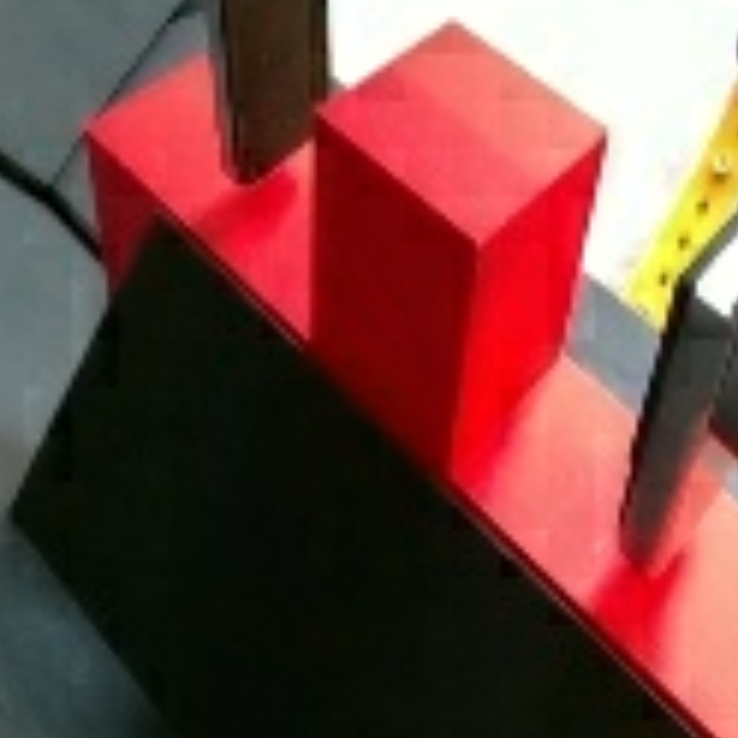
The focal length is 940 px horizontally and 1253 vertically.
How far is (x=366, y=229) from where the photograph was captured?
13.3 cm

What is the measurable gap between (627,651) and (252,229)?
8.6cm

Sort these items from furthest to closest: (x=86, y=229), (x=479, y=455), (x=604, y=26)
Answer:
(x=604, y=26) > (x=86, y=229) > (x=479, y=455)

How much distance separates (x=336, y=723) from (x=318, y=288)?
5.0cm

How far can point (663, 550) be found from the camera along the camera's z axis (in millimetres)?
127

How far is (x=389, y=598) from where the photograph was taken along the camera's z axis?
0.136m

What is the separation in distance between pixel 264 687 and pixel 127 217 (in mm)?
79

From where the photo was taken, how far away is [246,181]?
6.67 inches

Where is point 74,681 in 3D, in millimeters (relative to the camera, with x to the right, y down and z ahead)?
(-44, 35, 137)

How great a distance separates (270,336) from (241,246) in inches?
0.73

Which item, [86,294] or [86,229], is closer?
[86,294]

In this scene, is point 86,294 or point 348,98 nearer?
point 348,98

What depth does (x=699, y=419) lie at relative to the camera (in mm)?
111

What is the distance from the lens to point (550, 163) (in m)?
0.130

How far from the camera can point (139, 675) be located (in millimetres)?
150

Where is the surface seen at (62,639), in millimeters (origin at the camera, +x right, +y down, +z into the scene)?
(-48, 32, 145)

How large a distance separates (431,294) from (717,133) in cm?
46.7

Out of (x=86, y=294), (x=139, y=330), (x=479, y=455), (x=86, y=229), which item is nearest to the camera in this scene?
(x=479, y=455)

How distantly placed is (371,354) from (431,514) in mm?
21

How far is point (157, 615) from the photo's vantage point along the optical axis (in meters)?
0.151

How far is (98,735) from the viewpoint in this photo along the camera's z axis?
0.129 metres

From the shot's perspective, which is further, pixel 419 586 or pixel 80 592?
pixel 80 592

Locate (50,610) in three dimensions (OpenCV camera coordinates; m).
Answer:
(-0.052, 0.029, 0.150)
